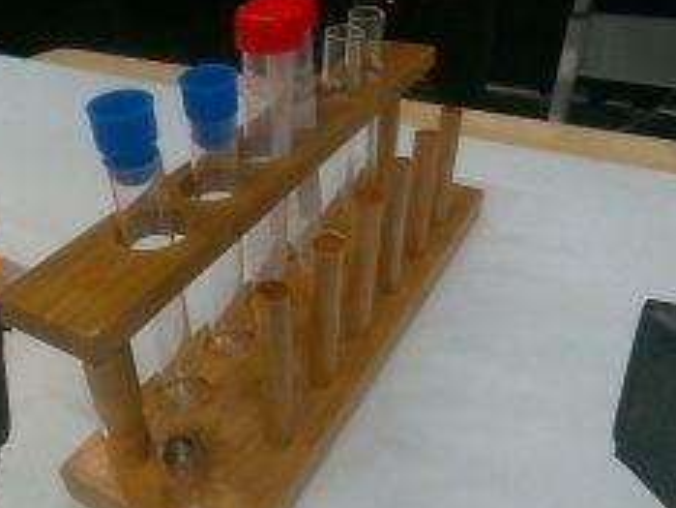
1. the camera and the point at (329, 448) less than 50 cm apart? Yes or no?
yes
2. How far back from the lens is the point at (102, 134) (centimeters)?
15.6 cm
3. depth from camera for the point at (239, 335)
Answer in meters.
0.236 m
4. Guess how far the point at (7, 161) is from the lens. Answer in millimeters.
411 mm
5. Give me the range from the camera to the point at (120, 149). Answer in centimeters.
15.8 cm
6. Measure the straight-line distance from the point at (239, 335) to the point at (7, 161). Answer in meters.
0.277 m
